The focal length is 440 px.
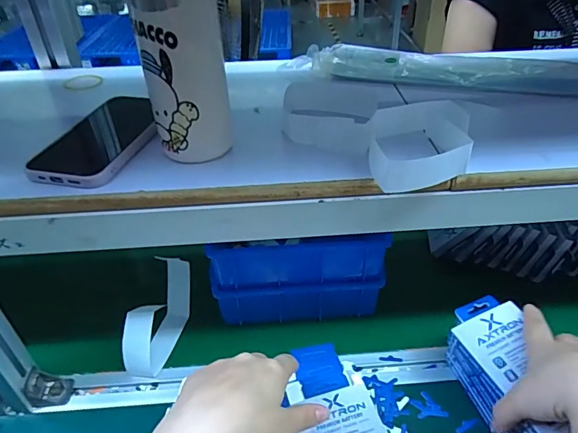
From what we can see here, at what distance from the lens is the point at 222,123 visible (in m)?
0.373

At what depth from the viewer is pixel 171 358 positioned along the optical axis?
1.661ft

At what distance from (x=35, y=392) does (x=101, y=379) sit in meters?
0.062

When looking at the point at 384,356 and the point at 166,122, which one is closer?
the point at 166,122

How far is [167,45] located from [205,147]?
8.8cm

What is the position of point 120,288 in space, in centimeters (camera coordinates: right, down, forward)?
(-31.1, 13.4, 83.0)

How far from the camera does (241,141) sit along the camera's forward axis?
41.8 cm

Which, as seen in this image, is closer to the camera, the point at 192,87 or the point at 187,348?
the point at 192,87

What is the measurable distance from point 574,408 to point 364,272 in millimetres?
243

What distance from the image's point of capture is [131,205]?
0.358 m

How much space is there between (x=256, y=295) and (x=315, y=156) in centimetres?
18.9

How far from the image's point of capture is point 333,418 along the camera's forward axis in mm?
418

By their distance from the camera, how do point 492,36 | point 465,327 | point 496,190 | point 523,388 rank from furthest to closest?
1. point 492,36
2. point 465,327
3. point 496,190
4. point 523,388

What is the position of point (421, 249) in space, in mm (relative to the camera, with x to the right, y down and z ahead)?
(195, 49, 649)

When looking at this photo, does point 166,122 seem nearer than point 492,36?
Yes

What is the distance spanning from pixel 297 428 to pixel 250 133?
0.262 meters

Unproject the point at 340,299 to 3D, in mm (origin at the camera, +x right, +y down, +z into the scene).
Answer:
(60, 97, 517)

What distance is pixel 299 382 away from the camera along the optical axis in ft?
1.471

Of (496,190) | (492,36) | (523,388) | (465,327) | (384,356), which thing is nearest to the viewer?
(523,388)

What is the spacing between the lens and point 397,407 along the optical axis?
0.448 metres

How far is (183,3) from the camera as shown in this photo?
309 millimetres

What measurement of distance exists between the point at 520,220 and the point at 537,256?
19.7 centimetres

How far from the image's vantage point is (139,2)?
314 mm
